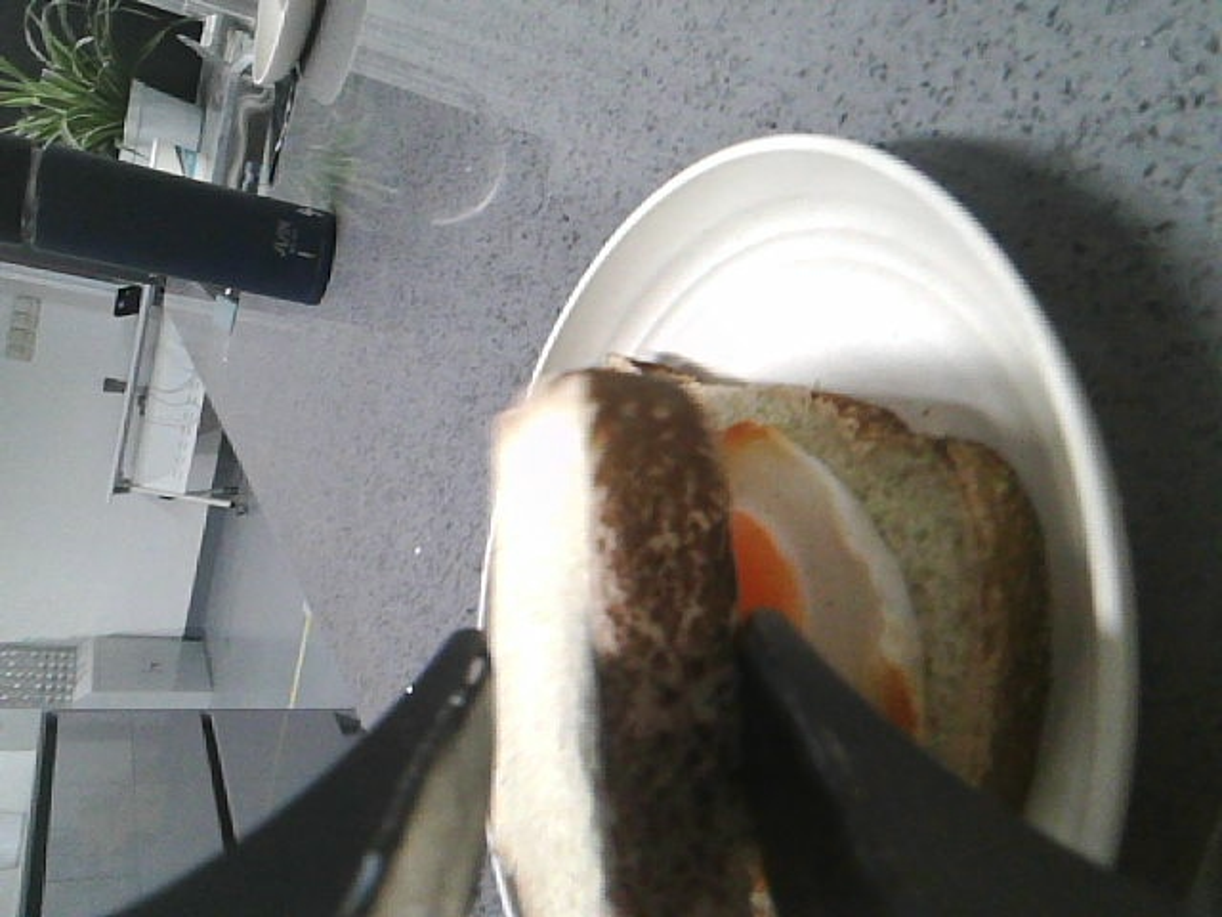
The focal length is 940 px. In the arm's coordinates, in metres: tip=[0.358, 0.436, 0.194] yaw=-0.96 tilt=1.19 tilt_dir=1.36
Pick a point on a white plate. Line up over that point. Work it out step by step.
White plate: at (799, 258)
Going straight down, the gripper lands at: (629, 694)
Error right in the picture ≈ -0.032 m, ignoring height (the point only appears right of the landing spot because of the viewpoint)
Error up in the picture ≈ 0.102 m
Picture right, in the arm's axes = (cos(yaw), sin(yaw)) = (cos(-0.96), sin(-0.96)) = (0.574, -0.819)
Picture up, in the arm's axes = (-sin(yaw), cos(yaw)) = (0.819, 0.574)
Move = error right × picture right + error up × picture up = -0.032 × (0.574, -0.819) + 0.102 × (0.819, 0.574) = (0.065, 0.085) m
New position = tip + move = (0.358, 0.436) + (0.065, 0.085) = (0.423, 0.521) m
Distance to move = √(0.065² + 0.085²) = 0.107 m
Already lined up (within 0.02 m)? 0.107 ≥ 0.02, so no
